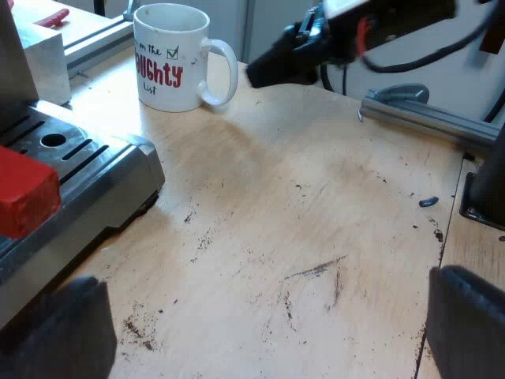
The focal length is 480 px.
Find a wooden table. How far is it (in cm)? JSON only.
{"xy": [300, 237], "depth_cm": 42.3}
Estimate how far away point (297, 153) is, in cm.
52.3
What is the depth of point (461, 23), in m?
1.232
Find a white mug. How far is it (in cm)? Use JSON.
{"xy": [172, 57], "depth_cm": 50.8}
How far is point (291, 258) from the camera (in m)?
0.402
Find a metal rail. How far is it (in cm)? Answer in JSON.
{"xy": [426, 118], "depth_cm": 57.6}
